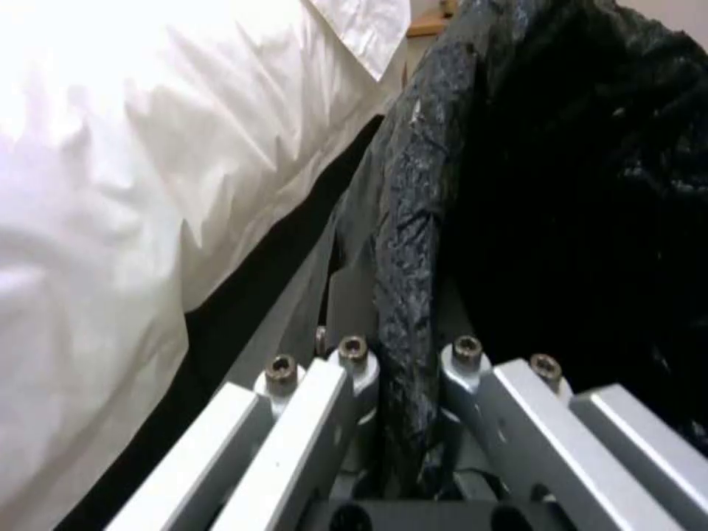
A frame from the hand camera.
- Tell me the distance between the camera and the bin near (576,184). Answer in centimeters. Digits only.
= 18.2
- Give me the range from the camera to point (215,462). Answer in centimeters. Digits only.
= 6.9
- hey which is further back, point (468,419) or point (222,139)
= point (222,139)
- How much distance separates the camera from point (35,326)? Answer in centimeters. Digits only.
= 23.2
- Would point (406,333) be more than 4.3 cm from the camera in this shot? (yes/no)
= Yes.
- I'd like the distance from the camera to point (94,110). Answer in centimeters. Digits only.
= 26.9
